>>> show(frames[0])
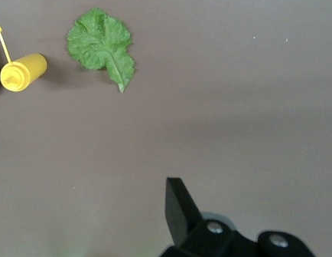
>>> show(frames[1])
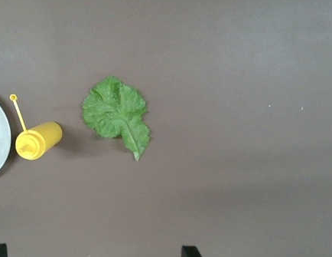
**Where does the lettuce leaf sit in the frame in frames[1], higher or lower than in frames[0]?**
Lower.

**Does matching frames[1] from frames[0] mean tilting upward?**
Yes.

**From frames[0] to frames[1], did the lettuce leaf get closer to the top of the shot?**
No.

